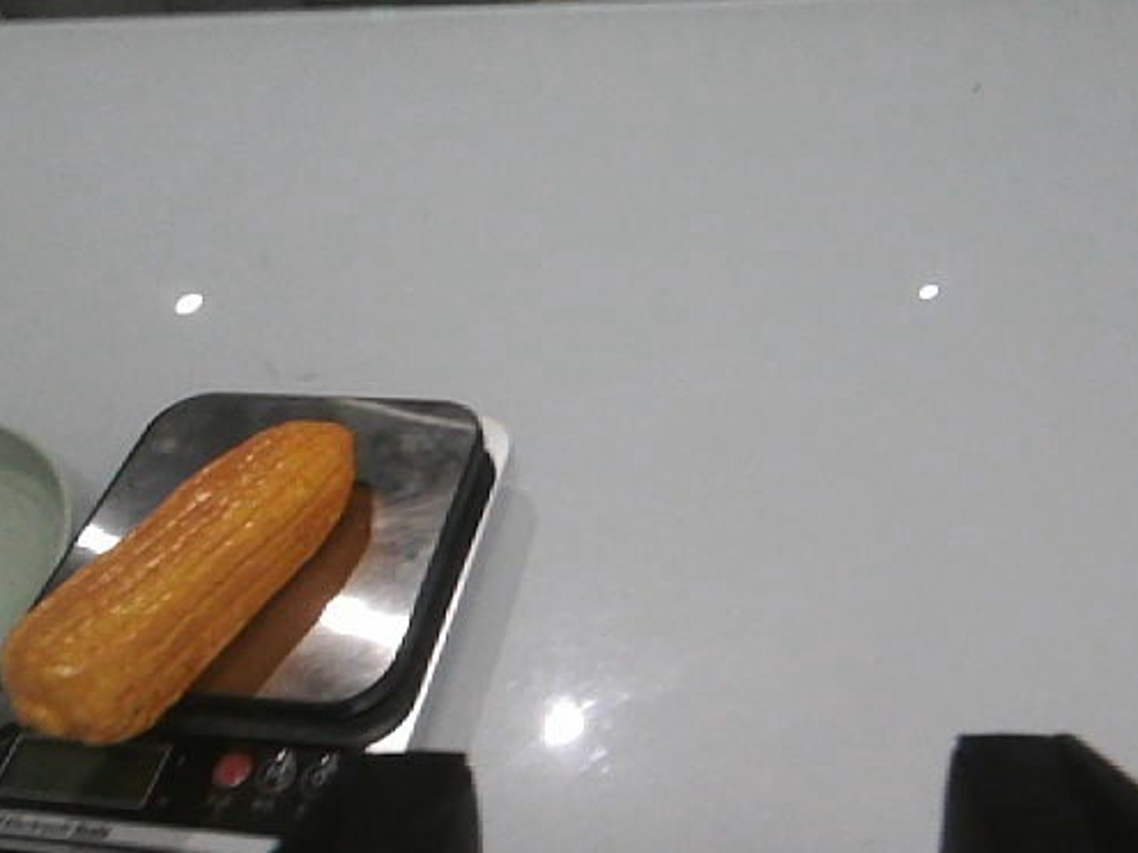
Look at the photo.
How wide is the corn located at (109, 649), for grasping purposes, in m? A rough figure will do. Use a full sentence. In reality, the corn located at (109, 649) is 0.05 metres wide.
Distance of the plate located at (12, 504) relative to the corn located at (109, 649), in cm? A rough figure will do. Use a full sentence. Measured point to point, the corn located at (109, 649) and the plate located at (12, 504) are 18 centimetres apart.
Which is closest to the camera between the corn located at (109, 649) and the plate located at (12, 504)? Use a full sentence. Looking at the corn located at (109, 649) and the plate located at (12, 504), what sits nearer the lens is the corn.
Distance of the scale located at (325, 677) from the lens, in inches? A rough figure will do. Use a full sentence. The scale located at (325, 677) lies at roughly 14 inches from the camera.
